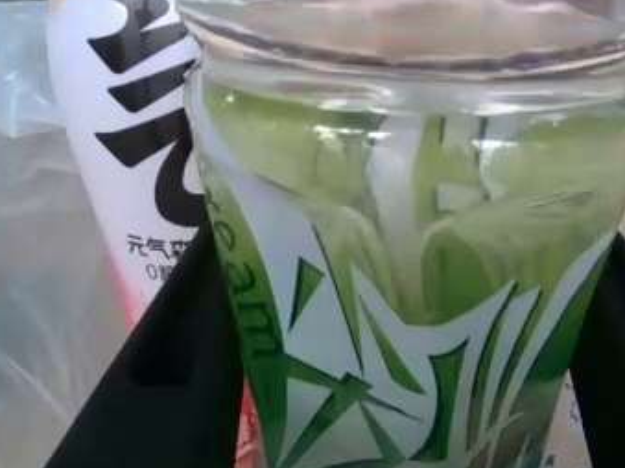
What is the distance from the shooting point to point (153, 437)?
74 mm

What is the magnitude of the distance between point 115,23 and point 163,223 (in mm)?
41

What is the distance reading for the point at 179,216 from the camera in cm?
12.8

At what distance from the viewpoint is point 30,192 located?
219 mm

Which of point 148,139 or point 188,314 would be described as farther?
point 148,139

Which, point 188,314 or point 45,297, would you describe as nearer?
point 188,314

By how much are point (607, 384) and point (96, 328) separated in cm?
19.3

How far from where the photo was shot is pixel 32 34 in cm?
17.1

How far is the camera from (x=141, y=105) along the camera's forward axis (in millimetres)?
117

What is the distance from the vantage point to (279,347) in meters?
0.09

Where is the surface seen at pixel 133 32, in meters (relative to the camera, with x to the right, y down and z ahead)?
(-0.032, -0.037, 0.112)

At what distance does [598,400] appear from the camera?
89mm

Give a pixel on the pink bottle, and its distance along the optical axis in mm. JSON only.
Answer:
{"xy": [131, 174], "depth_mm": 125}

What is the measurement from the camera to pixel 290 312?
8.3cm

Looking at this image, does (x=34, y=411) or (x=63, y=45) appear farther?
(x=34, y=411)

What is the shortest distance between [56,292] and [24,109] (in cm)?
8.4

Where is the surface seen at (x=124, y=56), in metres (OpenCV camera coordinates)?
(-0.034, -0.033, 0.114)

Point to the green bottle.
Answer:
(415,266)

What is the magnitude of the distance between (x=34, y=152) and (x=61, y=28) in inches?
3.55
